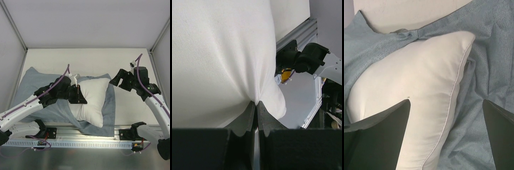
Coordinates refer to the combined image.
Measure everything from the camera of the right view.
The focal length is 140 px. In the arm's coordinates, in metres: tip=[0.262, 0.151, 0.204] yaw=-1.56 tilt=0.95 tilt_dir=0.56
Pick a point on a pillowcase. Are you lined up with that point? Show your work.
Pillowcase: pixel (492, 63)
Going straight down, the gripper lands at: (498, 85)
Offset right in the picture ≈ -0.013 m
Offset up in the picture ≈ 0.048 m
Picture right, in the arm's axes = (cos(yaw), sin(yaw)) = (cos(-1.56), sin(-1.56)) = (0.011, -1.000)
Picture up, in the arm's axes = (-sin(yaw), cos(yaw)) = (1.000, 0.011)
Move = offset right · picture right + offset up · picture up = -0.013 · (0.011, -1.000) + 0.048 · (1.000, 0.011) = (0.048, 0.014) m
Goal = tip + move = (0.262, 0.151) + (0.048, 0.014) = (0.310, 0.165) m
Length of the move = √(0.048² + 0.014²) = 0.050 m
Lined up (within 0.02 m)? 0.050 ≥ 0.02, so no
